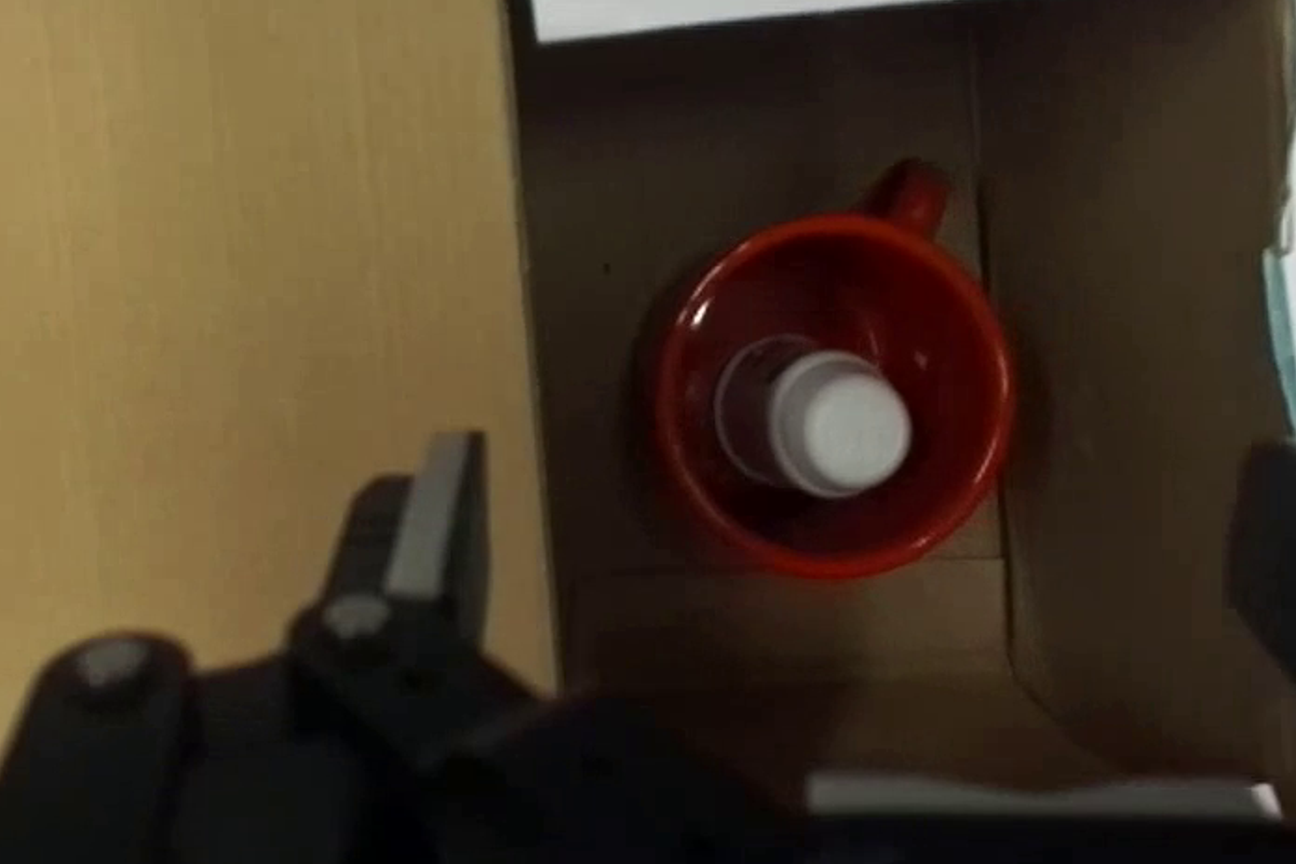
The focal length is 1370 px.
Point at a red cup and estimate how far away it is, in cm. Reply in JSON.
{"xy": [848, 282], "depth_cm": 38.1}
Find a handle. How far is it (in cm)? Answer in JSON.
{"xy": [898, 192], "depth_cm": 40.0}
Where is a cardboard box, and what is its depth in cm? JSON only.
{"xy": [235, 220], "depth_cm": 26.8}
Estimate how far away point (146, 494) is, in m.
0.28
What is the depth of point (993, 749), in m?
0.38
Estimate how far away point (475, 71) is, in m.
0.26
